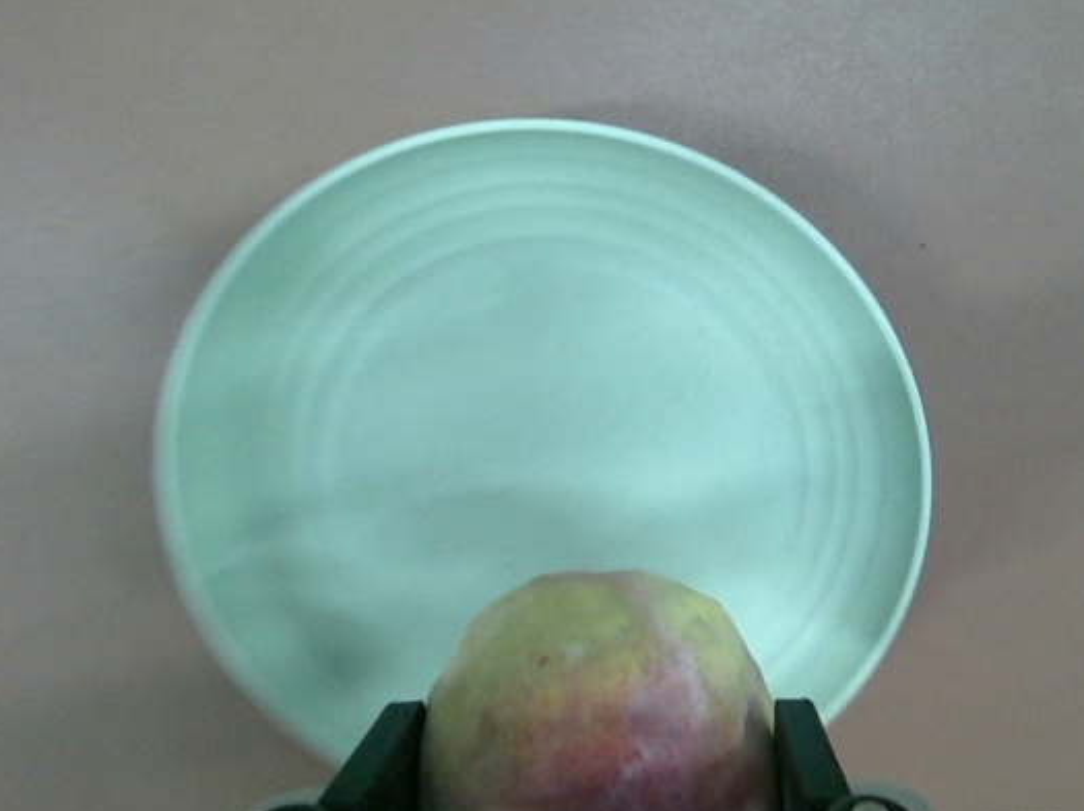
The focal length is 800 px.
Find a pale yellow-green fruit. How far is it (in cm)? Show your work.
Location: (599, 770)
Opposite edges: (424, 754), (771, 754)
Apparent size = 771 − 424 = 347 px
Real size ≈ 6.3 cm
Distance = focal length × real size ÷ apparent size = 800 × 6.3 ÷ 347 = 14.5 cm
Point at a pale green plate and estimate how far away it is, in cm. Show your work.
Location: (517, 349)
Opposite edges: (157, 463), (918, 398)
Apparent size = √((918 − 157)² + (463 − 398)²) = 764 px
Real size ≈ 22.7 cm
Distance = focal length × real size ÷ apparent size = 800 × 22.7 ÷ 764 = 23.8 cm
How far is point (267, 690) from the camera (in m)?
0.26
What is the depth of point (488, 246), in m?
0.23
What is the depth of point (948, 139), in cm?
22.9
